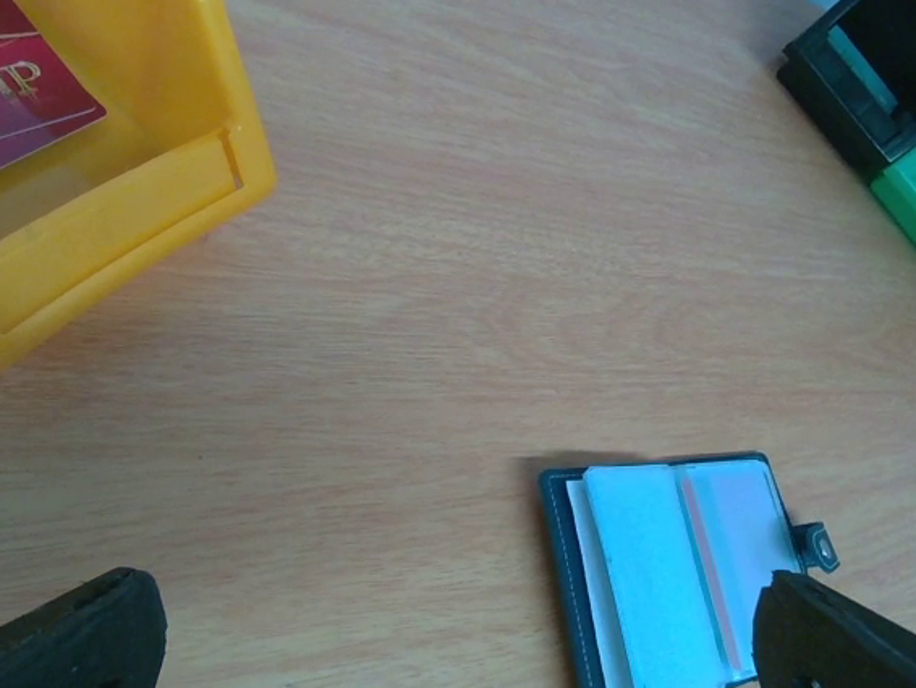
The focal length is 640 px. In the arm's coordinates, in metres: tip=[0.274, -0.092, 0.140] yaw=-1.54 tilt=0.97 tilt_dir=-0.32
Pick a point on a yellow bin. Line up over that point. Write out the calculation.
Yellow bin: at (55, 230)
Where the gripper would land: (269, 641)
Offset right in the image ≈ -0.084 m
Offset up in the image ≈ 0.102 m
Image right, in the arm's axes = (cos(yaw), sin(yaw)) = (cos(-1.54), sin(-1.54)) = (0.031, -1.000)
Image up, in the arm's axes = (-sin(yaw), cos(yaw)) = (1.000, 0.031)
Move = offset right × image right + offset up × image up = -0.084 × (0.031, -1.000) + 0.102 × (1.000, 0.031) = (0.099, 0.087) m
Target = tip + move = (0.274, -0.092) + (0.099, 0.087) = (0.373, -0.005) m
Distance to move = √(0.099² + 0.087²) = 0.132 m
Lined up before the move (within 0.02 m)? 0.132 ≥ 0.02, so no
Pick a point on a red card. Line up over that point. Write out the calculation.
Red card: at (12, 97)
Where the gripper would land: (269, 641)
Offset right in the image ≈ -0.116 m
Offset up in the image ≈ 0.170 m
Image right, in the arm's axes = (cos(yaw), sin(yaw)) = (cos(-1.54), sin(-1.54)) = (0.031, -1.000)
Image up, in the arm's axes = (-sin(yaw), cos(yaw)) = (1.000, 0.031)
Move = offset right × image right + offset up × image up = -0.116 × (0.031, -1.000) + 0.170 × (1.000, 0.031) = (0.166, 0.121) m
Target = tip + move = (0.274, -0.092) + (0.166, 0.121) = (0.440, 0.029) m
Distance to move = √(0.166² + 0.121²) = 0.205 m
Lined up before the move (within 0.02 m)? 0.205 ≥ 0.02, so no
